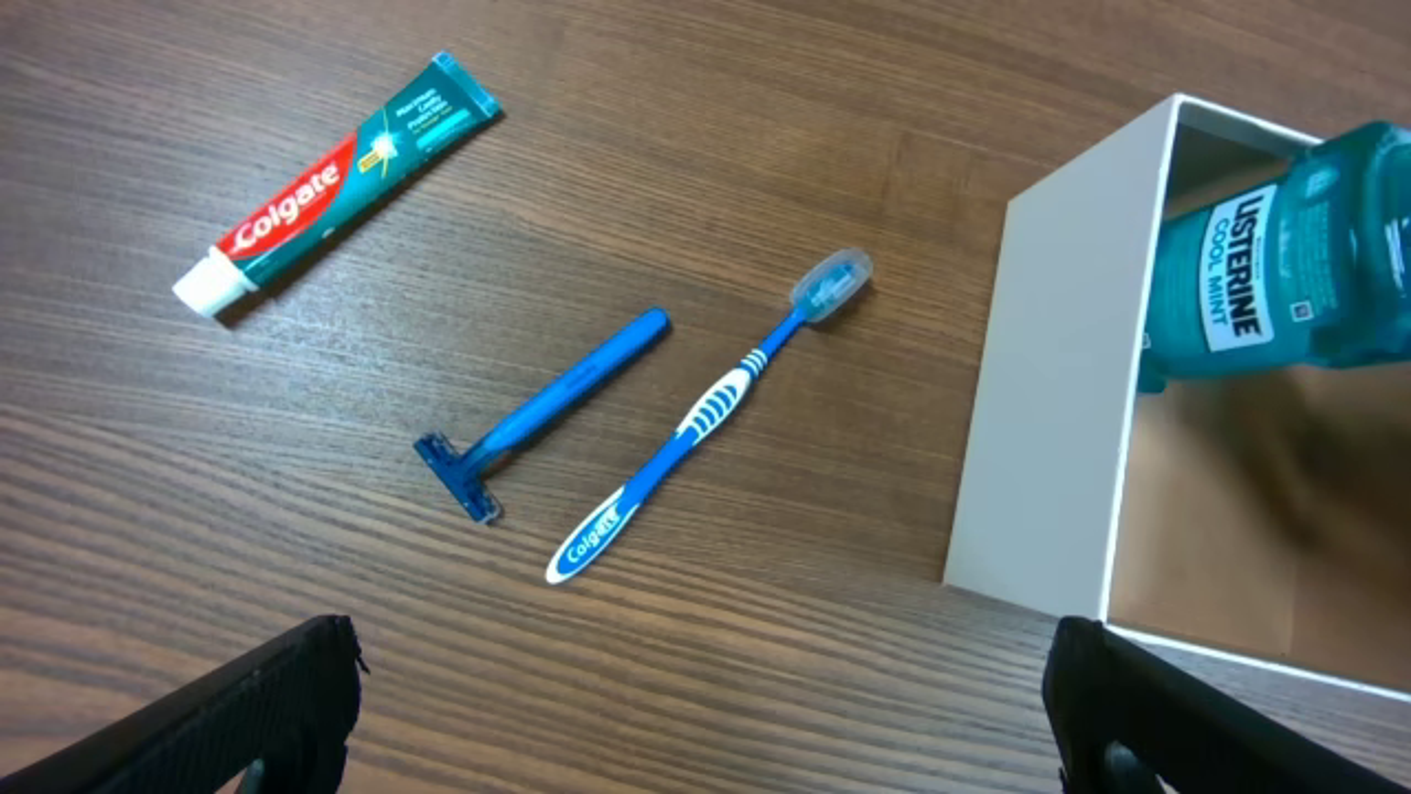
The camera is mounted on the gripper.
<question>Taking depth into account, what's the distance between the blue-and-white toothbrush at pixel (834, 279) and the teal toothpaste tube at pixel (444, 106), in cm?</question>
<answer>17.8</answer>
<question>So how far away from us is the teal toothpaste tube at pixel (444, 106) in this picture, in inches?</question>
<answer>11.6</answer>
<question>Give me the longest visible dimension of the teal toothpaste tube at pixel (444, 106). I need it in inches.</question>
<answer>5.6</answer>
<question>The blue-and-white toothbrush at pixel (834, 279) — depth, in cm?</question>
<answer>30.4</answer>
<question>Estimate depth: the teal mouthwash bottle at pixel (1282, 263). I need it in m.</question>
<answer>0.222</answer>
